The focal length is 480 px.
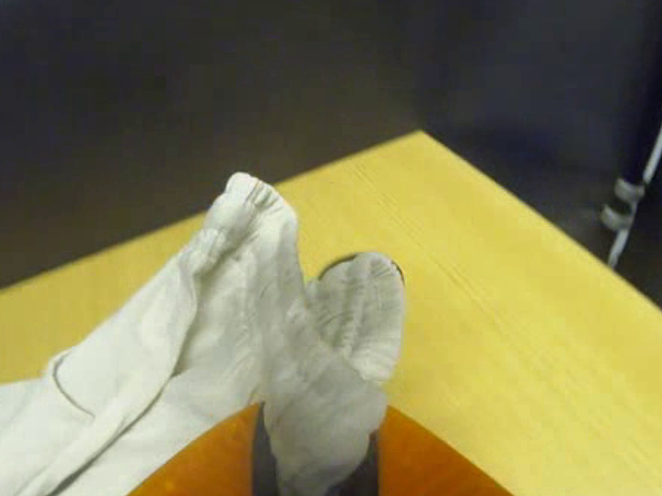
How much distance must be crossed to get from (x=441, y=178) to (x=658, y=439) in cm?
25.8

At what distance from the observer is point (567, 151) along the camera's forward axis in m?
0.429

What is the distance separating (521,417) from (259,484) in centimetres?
15.1

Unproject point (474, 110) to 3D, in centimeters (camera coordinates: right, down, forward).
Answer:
(12.9, -13.5, 38.8)

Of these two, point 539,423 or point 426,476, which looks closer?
point 426,476

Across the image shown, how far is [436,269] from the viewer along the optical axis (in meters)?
0.283

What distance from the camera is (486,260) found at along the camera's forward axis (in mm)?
280

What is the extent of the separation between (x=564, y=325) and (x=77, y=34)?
32.1 cm

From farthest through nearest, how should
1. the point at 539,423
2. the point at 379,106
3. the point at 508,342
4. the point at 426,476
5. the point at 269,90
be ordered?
the point at 379,106, the point at 269,90, the point at 508,342, the point at 539,423, the point at 426,476

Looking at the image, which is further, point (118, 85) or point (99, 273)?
point (99, 273)

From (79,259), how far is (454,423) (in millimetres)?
297

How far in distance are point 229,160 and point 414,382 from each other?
8.39 inches

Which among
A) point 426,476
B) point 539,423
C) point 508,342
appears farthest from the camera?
point 508,342

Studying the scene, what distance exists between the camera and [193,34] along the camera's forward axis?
23.8cm

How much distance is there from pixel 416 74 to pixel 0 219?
334mm

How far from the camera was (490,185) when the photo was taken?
0.334m

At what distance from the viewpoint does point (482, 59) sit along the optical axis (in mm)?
349

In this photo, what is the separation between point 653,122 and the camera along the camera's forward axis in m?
0.405

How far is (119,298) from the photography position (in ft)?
0.988

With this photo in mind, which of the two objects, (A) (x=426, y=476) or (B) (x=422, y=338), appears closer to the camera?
(A) (x=426, y=476)

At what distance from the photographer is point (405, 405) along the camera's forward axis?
0.711ft

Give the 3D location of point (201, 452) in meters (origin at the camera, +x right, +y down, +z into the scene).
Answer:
(-0.033, 0.063, 0.111)

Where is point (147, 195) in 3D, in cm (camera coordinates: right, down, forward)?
(-13.2, -4.1, 31.8)
